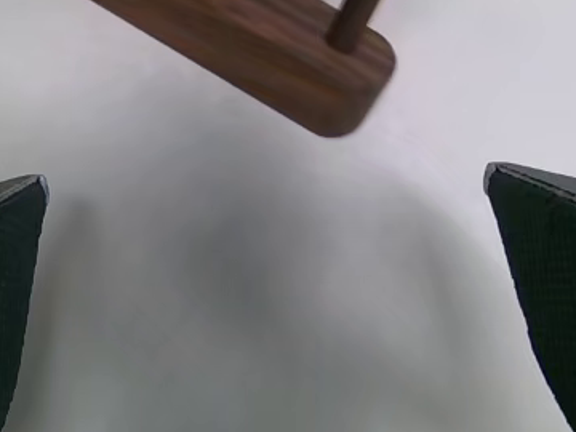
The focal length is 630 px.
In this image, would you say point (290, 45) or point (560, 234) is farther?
point (290, 45)

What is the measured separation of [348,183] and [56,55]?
0.08m

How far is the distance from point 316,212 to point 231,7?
5.1cm

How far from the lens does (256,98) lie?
156 mm

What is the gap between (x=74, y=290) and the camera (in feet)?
0.37

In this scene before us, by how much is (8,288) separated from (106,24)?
0.311 feet

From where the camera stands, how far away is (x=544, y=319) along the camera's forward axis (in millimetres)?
92

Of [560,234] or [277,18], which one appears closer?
[560,234]

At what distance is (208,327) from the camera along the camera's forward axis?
4.67 inches

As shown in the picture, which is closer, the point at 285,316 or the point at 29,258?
the point at 29,258

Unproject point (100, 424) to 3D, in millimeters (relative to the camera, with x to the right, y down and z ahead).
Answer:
(-31, 34, 103)

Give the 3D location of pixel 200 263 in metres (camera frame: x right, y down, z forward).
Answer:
(-0.017, 0.009, 0.125)

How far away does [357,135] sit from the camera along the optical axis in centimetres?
16.0

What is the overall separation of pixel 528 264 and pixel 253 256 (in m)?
0.05

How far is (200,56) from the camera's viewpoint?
0.15 m

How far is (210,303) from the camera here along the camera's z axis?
0.12m

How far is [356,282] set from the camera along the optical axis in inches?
5.28

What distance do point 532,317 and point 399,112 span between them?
8.4 centimetres

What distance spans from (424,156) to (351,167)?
2.1cm

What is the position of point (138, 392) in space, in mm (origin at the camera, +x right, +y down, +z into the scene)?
(-26, 30, 108)

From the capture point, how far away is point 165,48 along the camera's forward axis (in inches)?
6.16
